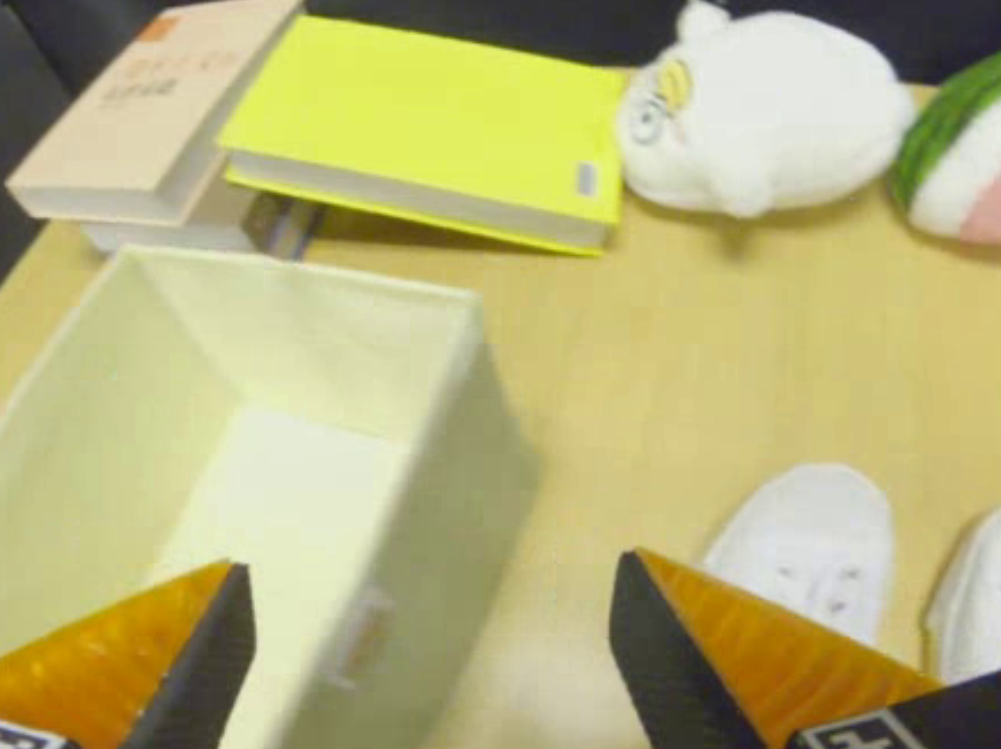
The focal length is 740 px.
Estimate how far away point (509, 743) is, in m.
0.264
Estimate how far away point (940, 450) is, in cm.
32.0
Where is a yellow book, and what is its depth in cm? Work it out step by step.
Position in the image: (424, 129)
Endpoints: (246, 97), (618, 165)
Size in pixels = sqrt((618 - 246)**2 + (165 - 97)**2) = 378 px
Physical size ~ 24.6 cm
Distance from the camera = focal length * physical size / size in pixels = 740 * 24.6 / 378 = 48.2 cm
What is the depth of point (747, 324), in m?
0.403
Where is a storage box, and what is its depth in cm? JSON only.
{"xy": [253, 415], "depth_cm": 42.3}
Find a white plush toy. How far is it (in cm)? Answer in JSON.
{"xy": [761, 117], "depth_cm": 38.7}
